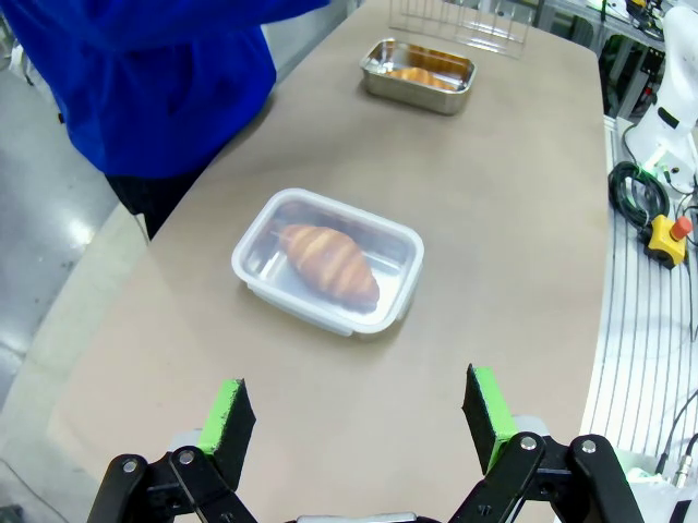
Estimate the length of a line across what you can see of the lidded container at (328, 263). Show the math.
Actual span ~ 19.5 cm
Edges: (244, 233), (411, 294)
Apparent span = sqrt((411 - 244)**2 + (294 - 233)**2) = 178 px
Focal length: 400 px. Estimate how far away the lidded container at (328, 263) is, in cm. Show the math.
Distance = focal length * actual span / apparent span = 400 * 19.5 / 178 = 43.8 cm
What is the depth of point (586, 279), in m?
0.463
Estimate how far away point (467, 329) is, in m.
0.437
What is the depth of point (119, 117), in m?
0.426
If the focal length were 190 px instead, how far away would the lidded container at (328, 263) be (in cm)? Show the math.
Distance = focal length * actual span / apparent span = 190 * 19.5 / 178 = 20.8 cm
